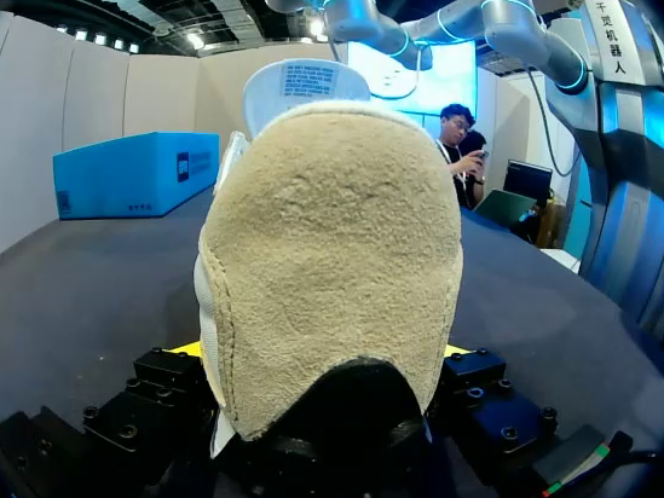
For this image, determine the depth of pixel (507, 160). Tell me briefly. Roughly 218.5 centimetres.
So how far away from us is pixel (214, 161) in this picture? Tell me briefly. Depth: 61.4 centimetres.
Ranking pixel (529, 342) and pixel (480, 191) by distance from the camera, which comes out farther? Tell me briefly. Pixel (480, 191) lies farther out.
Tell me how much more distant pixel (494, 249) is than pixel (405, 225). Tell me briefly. 26.3 centimetres farther.
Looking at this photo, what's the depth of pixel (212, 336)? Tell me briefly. Estimated at 6.2 centimetres.
